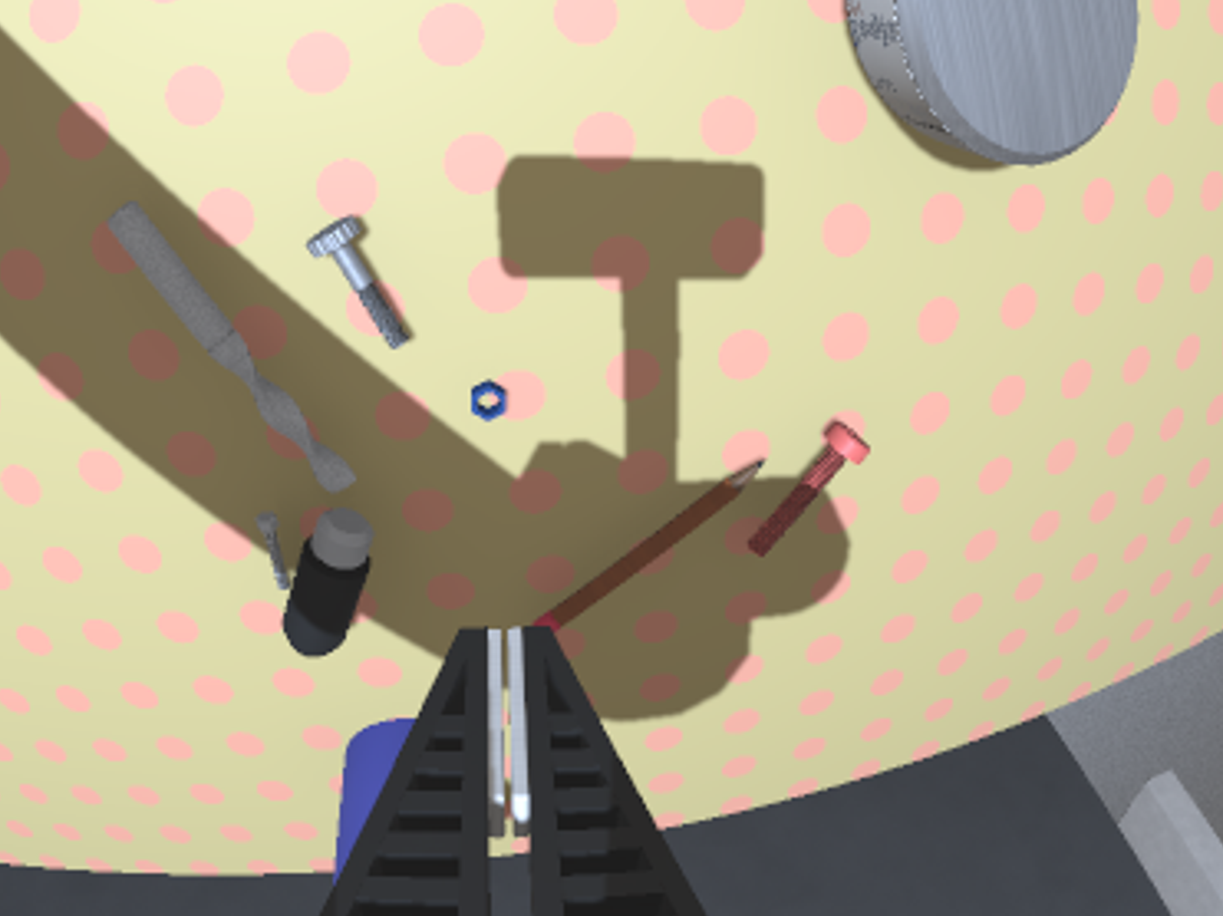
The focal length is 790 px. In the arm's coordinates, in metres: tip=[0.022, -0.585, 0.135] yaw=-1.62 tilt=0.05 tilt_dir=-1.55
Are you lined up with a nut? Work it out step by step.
Nut: pixel (489, 410)
Where the gripper would land: (480, 346)
Error right in the picture ~ 0.002 m
Error up in the picture ~ -0.019 m
Picture right, in the arm's axes = (cos(yaw), sin(yaw)) = (cos(-1.62), sin(-1.62)) = (-0.049, -0.999)
Picture up, in the arm's axes = (-sin(yaw), cos(yaw)) = (0.999, -0.049)
Move = error right * picture right + error up * picture up = 0.002 * (-0.049, -0.999) + (-0.019) * (0.999, -0.049) = (-0.019, -0.001) m
Target = tip + move = (0.022, -0.585) + (-0.019, -0.001) = (0.003, -0.586) m
Length of the move = sqrt((-0.019)**2 + (-0.001)**2) = 0.019 m
Lined up (within 0.02 m)? 0.019 < 0.02, so yes
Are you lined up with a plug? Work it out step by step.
Plug: pixel (328, 581)
Where the gripper would land: (480, 346)
Error right in the picture ~ -0.048 m
Error up in the picture ~ -0.063 m
Picture right, in the arm's axes = (cos(yaw), sin(yaw)) = (cos(-1.62), sin(-1.62)) = (-0.049, -0.999)
Picture up, in the arm's axes = (-sin(yaw), cos(yaw)) = (0.999, -0.049)
Move = error right * picture right + error up * picture up = -0.048 * (-0.049, -0.999) + (-0.063) * (0.999, -0.049) = (-0.061, 0.051) m
Target = tip + move = (0.022, -0.585) + (-0.061, 0.051) = (-0.039, -0.534) m
Length of the move = sqrt((-0.061)**2 + 0.051**2) = 0.080 m
Lined up (within 0.02 m)? 0.080 >= 0.02, so no
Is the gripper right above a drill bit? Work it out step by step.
Drill bit: pixel (222, 337)
Where the gripper would land: (480, 346)
Error right in the picture ~ -0.070 m
Error up in the picture ~ 0.011 m
Picture right, in the arm's axes = (cos(yaw), sin(yaw)) = (cos(-1.62), sin(-1.62)) = (-0.049, -0.999)
Picture up, in the arm's axes = (-sin(yaw), cos(yaw)) = (0.999, -0.049)
Move = error right * picture right + error up * picture up = -0.070 * (-0.049, -0.999) + 0.011 * (0.999, -0.049) = (0.014, 0.069) m
Target = tip + move = (0.022, -0.585) + (0.014, 0.069) = (0.036, -0.516) m
Length of the move = sqrt(0.014**2 + 0.069**2) = 0.070 m
Lined up (within 0.02 m)? 0.070 >= 0.02, so no
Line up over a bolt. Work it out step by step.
Bolt: pixel (357, 275)
Where the gripper would land: (480, 346)
Error right in the picture ~ -0.031 m
Error up in the picture ~ 0.026 m
Picture right, in the arm's axes = (cos(yaw), sin(yaw)) = (cos(-1.62), sin(-1.62)) = (-0.049, -0.999)
Picture up, in the arm's axes = (-sin(yaw), cos(yaw)) = (0.999, -0.049)
Move = error right * picture right + error up * picture up = -0.031 * (-0.049, -0.999) + 0.026 * (0.999, -0.049) = (0.027, 0.030) m
Target = tip + move = (0.022, -0.585) + (0.027, 0.030) = (0.049, -0.555) m
Length of the move = sqrt(0.027**2 + 0.030**2) = 0.040 m
Already lined up (within 0.02 m)? 0.040 >= 0.02, so no
